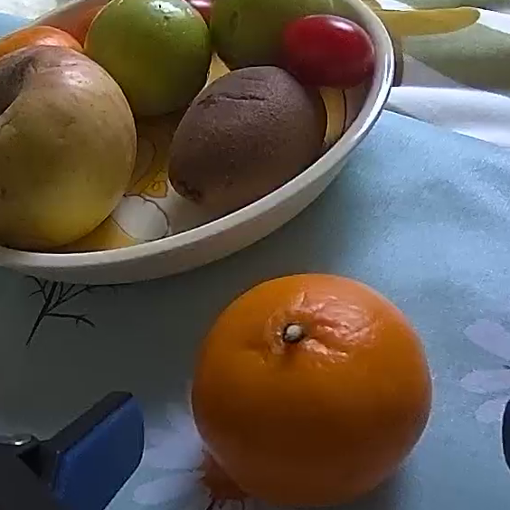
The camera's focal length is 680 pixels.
Q: How wide is the big orange at column 310, row 388, for grasping purposes in mm? No need to be exact. Just the number.
A: 58
